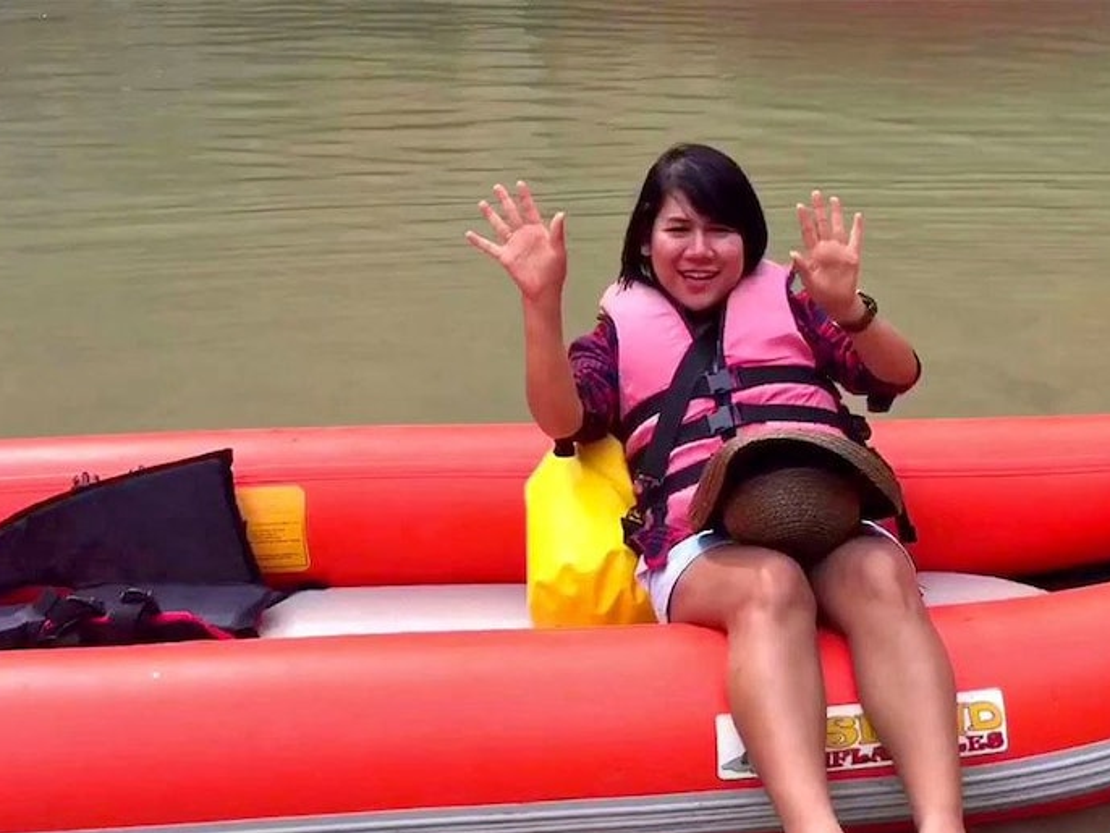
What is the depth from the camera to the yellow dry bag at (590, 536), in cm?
213.9
